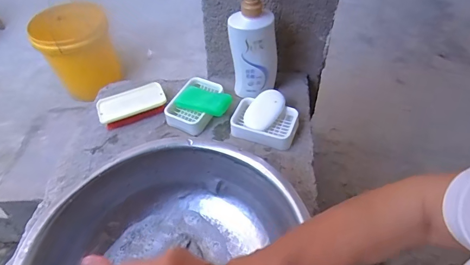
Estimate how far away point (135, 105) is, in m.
0.686
